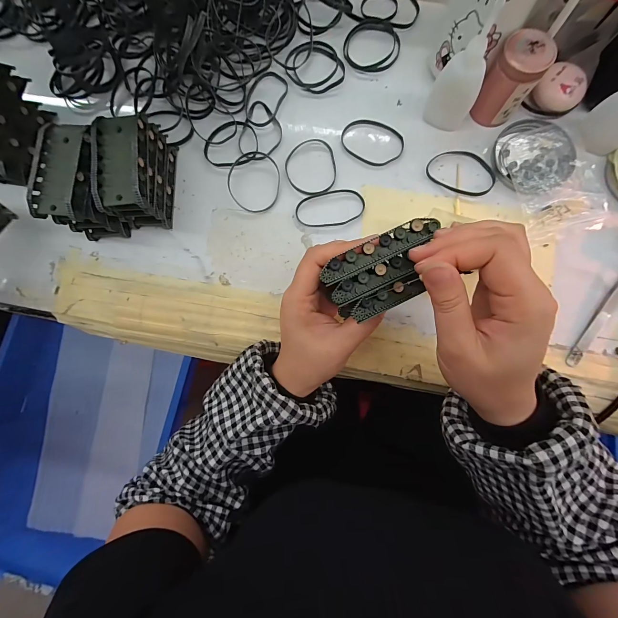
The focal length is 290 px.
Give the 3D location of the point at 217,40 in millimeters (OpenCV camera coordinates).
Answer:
(-103, -301, 326)

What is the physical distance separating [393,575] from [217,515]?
256 mm

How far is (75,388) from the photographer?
596 millimetres

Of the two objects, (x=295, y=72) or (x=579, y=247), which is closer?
(x=579, y=247)

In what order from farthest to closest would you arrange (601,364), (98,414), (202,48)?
1. (98,414)
2. (202,48)
3. (601,364)

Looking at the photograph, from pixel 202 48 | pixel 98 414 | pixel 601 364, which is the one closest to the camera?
pixel 601 364

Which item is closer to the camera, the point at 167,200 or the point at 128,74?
the point at 167,200

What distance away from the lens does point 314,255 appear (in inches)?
8.30

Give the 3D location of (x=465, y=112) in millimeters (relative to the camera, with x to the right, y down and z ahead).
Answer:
(159, -200, 295)

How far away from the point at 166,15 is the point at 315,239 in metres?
0.308

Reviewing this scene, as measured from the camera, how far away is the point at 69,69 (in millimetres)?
349

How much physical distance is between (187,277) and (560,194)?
39.0 centimetres

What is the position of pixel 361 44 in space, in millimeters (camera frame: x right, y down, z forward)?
(60, -305, 334)

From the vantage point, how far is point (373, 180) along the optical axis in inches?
12.40

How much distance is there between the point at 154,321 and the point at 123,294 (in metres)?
0.047

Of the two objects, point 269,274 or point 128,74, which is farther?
point 128,74

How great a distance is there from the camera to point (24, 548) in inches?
21.87

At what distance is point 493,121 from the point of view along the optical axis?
12.10 inches

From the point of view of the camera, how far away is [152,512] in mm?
255

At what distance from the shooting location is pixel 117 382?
0.619 metres

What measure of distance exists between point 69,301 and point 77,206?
11.2 centimetres

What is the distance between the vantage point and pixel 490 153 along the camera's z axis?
0.308 m

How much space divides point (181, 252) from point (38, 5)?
1.226ft
